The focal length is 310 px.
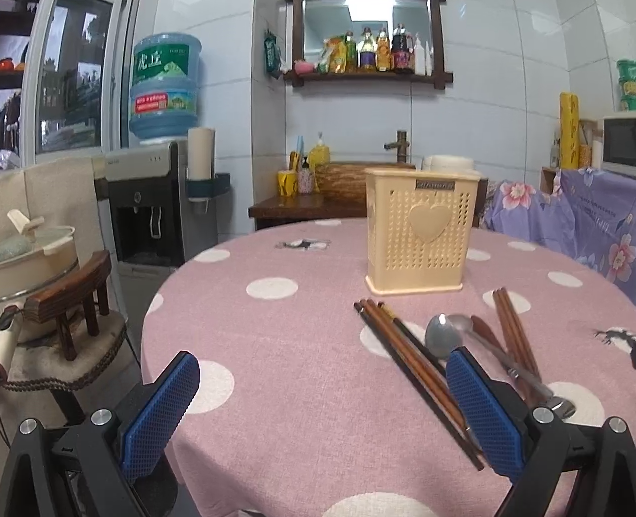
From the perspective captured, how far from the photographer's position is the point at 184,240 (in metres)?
0.96

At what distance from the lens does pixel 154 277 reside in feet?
3.18

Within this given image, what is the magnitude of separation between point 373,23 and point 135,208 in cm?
133.2

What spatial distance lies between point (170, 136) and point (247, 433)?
1.02m

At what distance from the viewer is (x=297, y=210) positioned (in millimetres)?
1038

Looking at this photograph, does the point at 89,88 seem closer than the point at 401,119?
Yes

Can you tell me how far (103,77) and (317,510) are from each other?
4.442 feet

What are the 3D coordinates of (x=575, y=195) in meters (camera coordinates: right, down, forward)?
(1.039, -0.260, 0.904)

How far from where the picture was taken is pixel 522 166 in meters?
1.22

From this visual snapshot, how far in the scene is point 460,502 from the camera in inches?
4.80

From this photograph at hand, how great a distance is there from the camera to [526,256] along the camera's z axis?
0.53m

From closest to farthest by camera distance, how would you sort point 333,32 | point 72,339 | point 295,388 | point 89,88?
point 295,388
point 72,339
point 89,88
point 333,32

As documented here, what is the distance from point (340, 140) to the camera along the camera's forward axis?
1370 mm

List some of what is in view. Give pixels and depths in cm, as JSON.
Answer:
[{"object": "chopsticks", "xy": [403, 348], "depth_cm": 27.3}, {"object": "desk", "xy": [297, 379], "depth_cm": 24.3}]

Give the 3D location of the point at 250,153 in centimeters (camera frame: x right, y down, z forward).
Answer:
(-24.9, -38.4, 106.6)

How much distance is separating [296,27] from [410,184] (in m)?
1.36

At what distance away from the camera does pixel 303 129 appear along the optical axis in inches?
54.53
